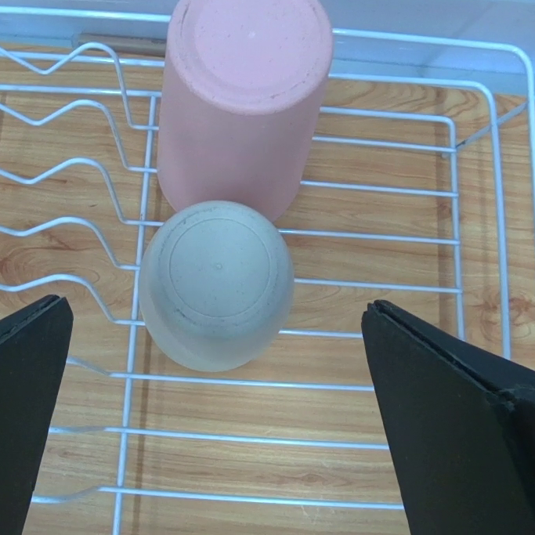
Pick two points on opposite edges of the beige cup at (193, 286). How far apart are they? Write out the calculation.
True span: about 5.7 cm
Endpoints: (140, 286), (293, 286)
Apparent span = 293 - 140 = 153 px
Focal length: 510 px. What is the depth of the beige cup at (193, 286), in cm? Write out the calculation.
Depth = focal length * true span / apparent span = 510 * 5.7 / 153 = 19.0 cm
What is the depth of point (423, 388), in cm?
10.5
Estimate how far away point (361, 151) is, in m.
0.332
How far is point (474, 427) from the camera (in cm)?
8.4
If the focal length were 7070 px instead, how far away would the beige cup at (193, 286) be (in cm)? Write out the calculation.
Depth = focal length * true span / apparent span = 7070 * 5.7 / 153 = 263.4 cm
